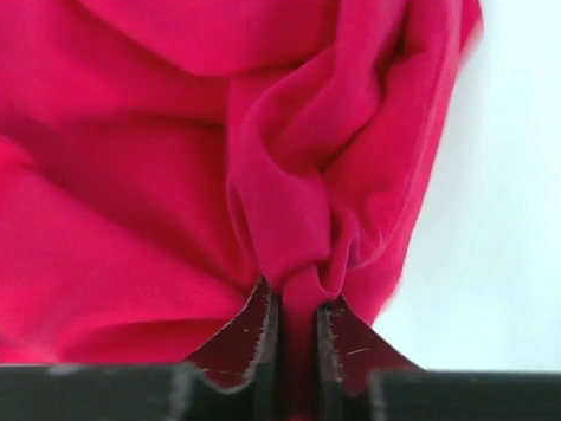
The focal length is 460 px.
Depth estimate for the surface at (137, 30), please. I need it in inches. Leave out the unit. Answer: 6.4
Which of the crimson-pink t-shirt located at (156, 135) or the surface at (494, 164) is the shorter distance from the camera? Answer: crimson-pink t-shirt located at (156, 135)
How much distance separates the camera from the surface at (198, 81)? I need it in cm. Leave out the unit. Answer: 17.1
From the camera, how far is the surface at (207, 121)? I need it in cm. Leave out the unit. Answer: 17.5
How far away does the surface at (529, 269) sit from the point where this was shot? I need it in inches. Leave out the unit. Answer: 9.1
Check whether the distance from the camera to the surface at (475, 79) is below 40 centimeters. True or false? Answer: True.
